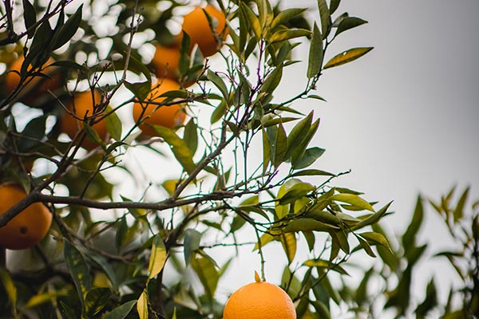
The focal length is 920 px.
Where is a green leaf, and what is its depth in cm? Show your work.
Pixel: (77, 269)
Endpoints: (64, 238), (84, 304)
Apparent size = √((84 - 64)² + (304 - 238)²) = 69 px
Real size ≈ 7.4 cm
Depth = focal length · real size / apparent size = 920 · 7.4 / 69 = 98.7 cm
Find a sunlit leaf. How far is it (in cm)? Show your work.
Pixel: (347, 57)
Endpoints: (322, 68), (371, 47)
Apparent size = √((371 - 322)² + (68 - 47)²) = 53 px
Real size ≈ 5.7 cm
Depth = focal length · real size / apparent size = 920 · 5.7 / 53 = 98.9 cm
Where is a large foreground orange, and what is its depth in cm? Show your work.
Pixel: (160, 112)
Endpoints: (142, 131), (179, 83)
Apparent size = √((179 - 142)² + (131 - 83)²) = 61 px
Real size ≈ 7.6 cm
Depth = focal length · real size / apparent size = 920 · 7.6 / 61 = 114.6 cm
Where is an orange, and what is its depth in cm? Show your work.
Pixel: (81, 112)
Endpoints: (81, 92), (86, 148)
Apparent size = √((86 - 81)² + (148 - 92)²) = 56 px
Real size ≈ 7.3 cm
Depth = focal length · real size / apparent size = 920 · 7.3 / 56 = 119.9 cm
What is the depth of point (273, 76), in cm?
94.6
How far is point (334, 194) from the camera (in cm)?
95.3
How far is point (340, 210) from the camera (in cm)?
97.4
